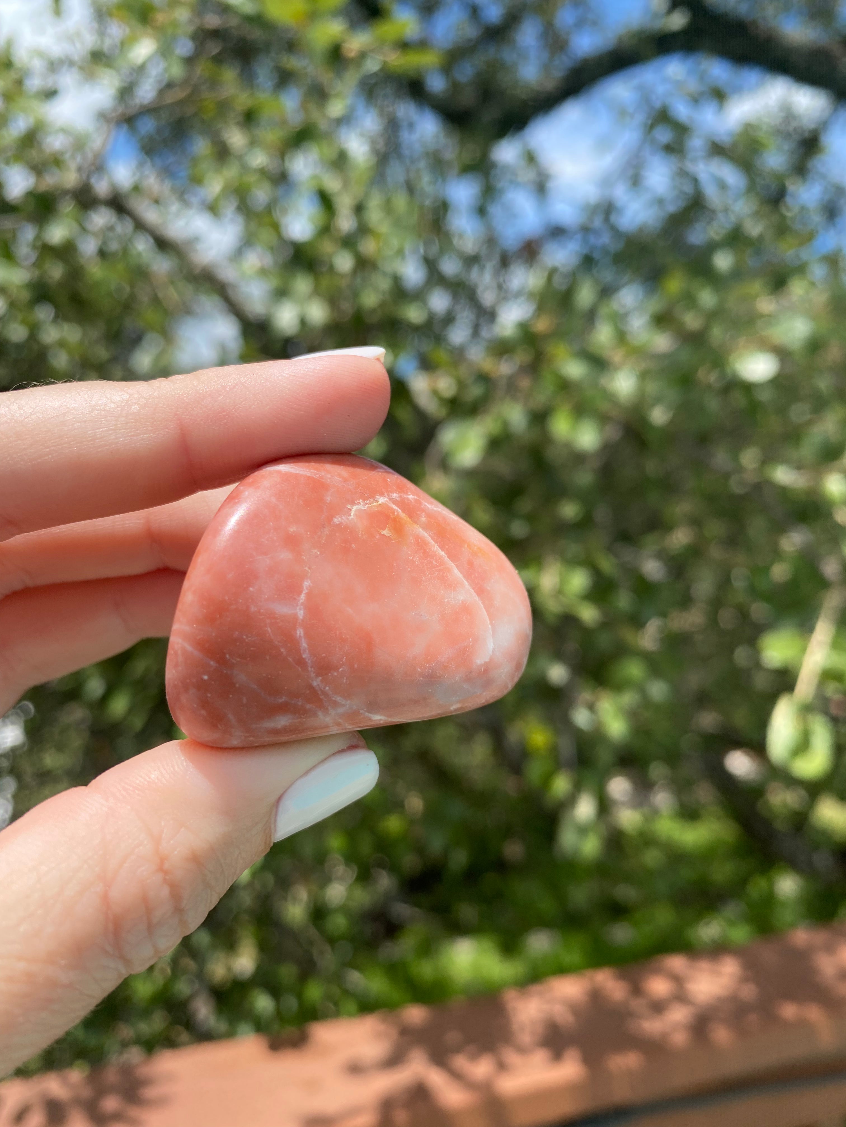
The pink-orange stone at (340,610) is approximately 45 mm in width.
